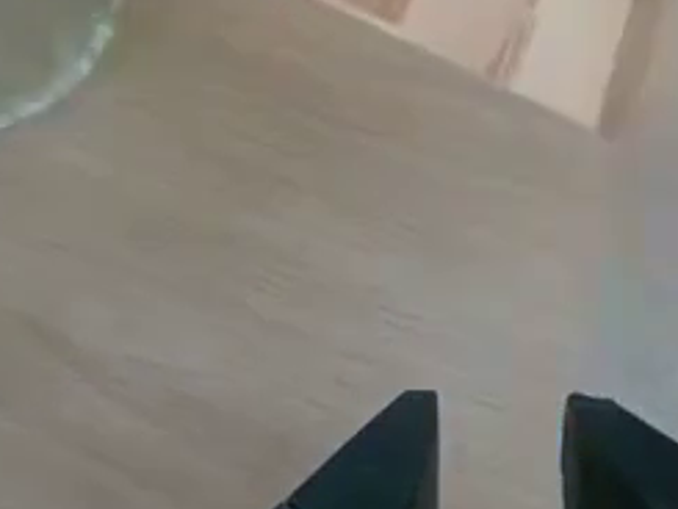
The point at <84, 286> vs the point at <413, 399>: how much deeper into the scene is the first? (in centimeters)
4.5

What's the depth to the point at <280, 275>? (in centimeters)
15.2

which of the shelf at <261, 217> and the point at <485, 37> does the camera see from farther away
point at <485, 37>

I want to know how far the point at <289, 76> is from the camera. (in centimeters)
16.4

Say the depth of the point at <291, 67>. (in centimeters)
16.5

